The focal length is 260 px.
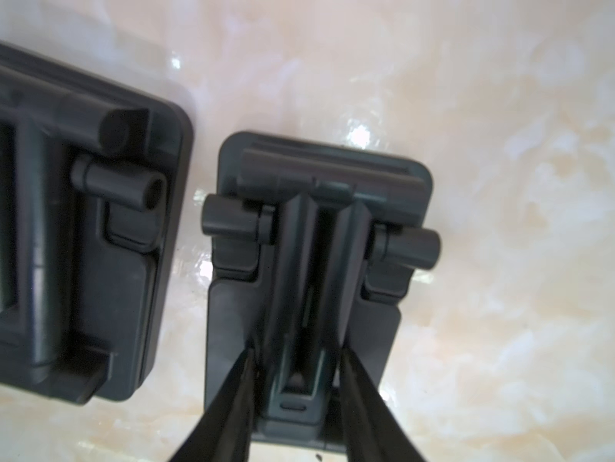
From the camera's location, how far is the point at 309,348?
0.262ft

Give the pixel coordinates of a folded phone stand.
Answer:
(318, 255)

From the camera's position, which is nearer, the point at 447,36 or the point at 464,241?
the point at 447,36

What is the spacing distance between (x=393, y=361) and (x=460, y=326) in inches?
1.23

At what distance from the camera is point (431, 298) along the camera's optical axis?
0.351ft

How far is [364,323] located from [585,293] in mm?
93

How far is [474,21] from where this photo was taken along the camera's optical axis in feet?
0.25

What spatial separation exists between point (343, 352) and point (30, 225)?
9.9cm

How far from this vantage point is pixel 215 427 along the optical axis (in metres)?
0.06

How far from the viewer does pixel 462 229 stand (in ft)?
0.32

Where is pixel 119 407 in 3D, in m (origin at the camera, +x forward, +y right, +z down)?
(0.124, -0.091, 0.079)

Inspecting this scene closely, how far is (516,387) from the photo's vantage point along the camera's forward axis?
123 mm

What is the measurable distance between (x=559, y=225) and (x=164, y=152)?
0.14 meters

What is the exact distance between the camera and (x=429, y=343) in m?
0.11

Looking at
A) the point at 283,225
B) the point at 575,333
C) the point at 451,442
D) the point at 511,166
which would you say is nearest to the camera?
the point at 283,225

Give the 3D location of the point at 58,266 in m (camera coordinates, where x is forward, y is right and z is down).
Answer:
(0.074, -0.073, 0.010)

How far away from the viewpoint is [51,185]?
0.213ft
